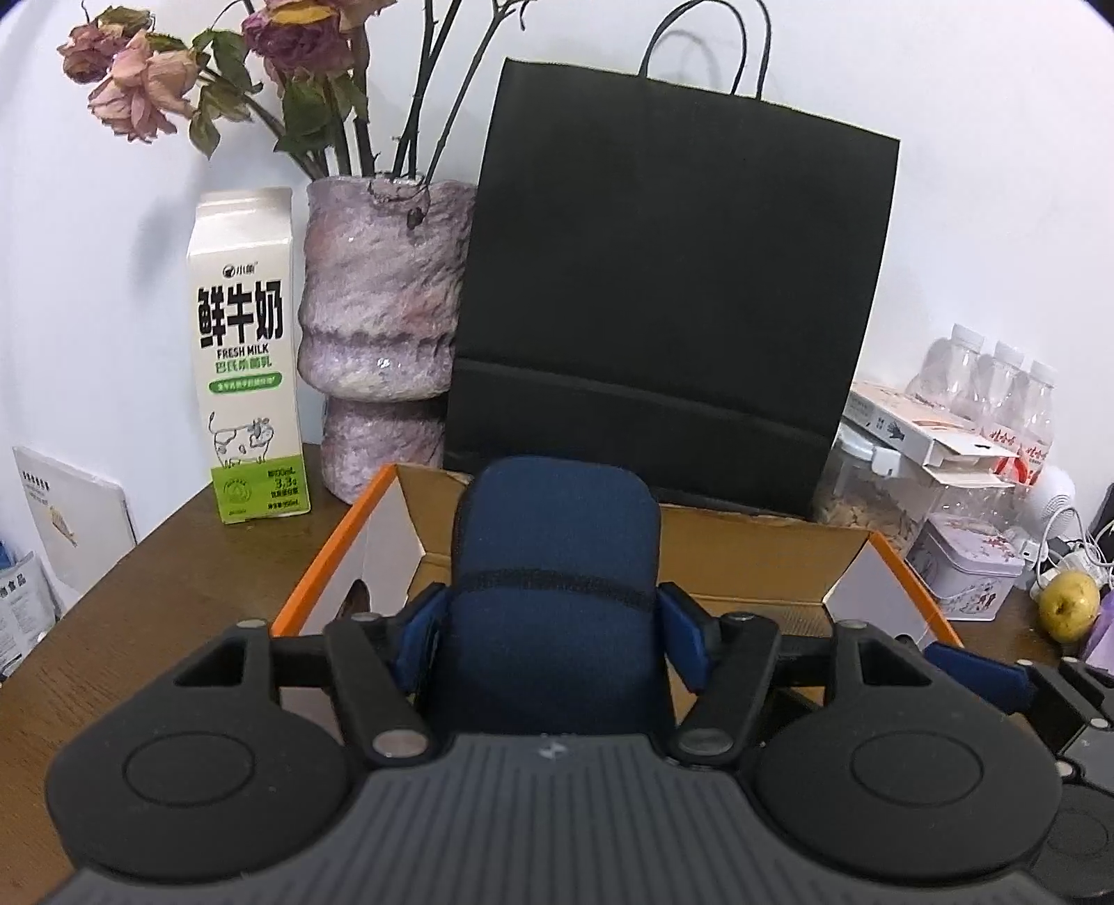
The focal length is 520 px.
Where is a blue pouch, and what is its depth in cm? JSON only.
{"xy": [554, 557], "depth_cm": 14.2}
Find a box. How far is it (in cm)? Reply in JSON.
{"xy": [759, 557], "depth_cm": 32.1}
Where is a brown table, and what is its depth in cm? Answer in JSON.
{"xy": [140, 592], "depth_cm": 25.0}
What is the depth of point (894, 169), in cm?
22.3
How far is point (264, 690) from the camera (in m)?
0.07
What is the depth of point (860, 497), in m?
0.33
